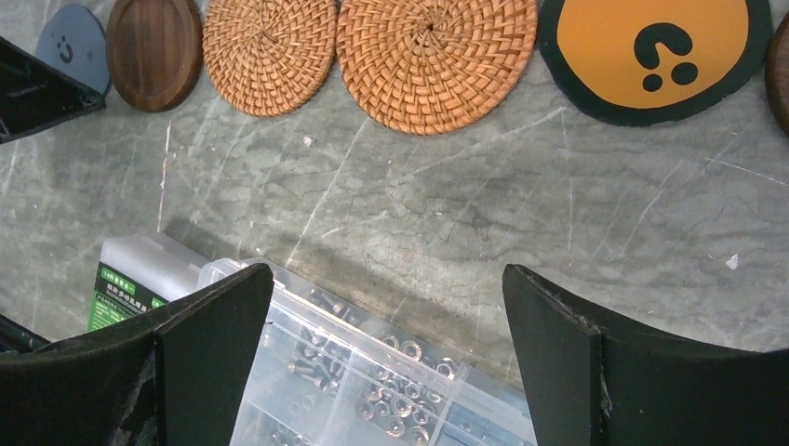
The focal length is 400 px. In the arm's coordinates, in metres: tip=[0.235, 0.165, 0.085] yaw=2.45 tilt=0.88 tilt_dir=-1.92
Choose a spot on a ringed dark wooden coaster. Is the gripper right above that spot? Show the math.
Ringed dark wooden coaster: at (154, 28)
Where the gripper would land: (445, 247)
Gap right in the picture ~ -0.202 m
Gap up in the picture ~ 0.144 m
Picture right, in the arm's axes = (cos(yaw), sin(yaw)) = (cos(2.45), sin(2.45)) = (-0.770, 0.638)
Picture up, in the arm's axes = (-sin(yaw), cos(yaw)) = (-0.638, -0.770)
Move = gap right * picture right + gap up * picture up = -0.202 * (-0.770, 0.638) + 0.144 * (-0.638, -0.770) = (0.064, -0.240) m
Target = tip + move = (0.235, 0.165) + (0.064, -0.240) = (0.299, -0.075) m
Distance to move = sqrt(0.064**2 + (-0.240)**2) = 0.248 m
Lined up (within 0.02 m)? 0.248 >= 0.02, so no
